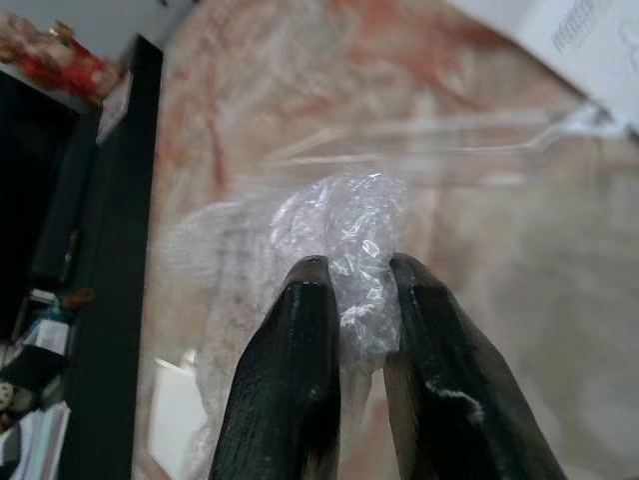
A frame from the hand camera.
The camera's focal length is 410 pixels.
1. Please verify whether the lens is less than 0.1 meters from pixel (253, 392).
yes
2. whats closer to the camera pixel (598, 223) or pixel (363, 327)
pixel (363, 327)
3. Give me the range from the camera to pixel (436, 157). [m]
0.261 meters
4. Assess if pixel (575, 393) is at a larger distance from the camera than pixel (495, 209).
no
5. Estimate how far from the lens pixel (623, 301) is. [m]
0.171 meters
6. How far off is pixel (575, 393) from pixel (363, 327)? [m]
0.143 meters
